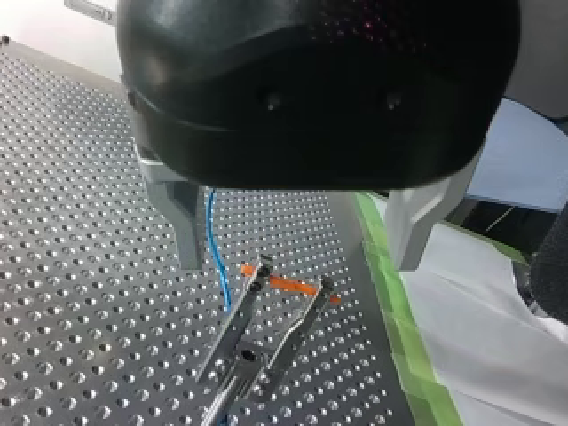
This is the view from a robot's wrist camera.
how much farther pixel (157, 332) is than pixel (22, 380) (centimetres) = 8.5
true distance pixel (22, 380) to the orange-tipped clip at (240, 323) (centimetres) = 17.4
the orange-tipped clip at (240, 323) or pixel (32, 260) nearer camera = orange-tipped clip at (240, 323)
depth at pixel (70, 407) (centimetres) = 30.3
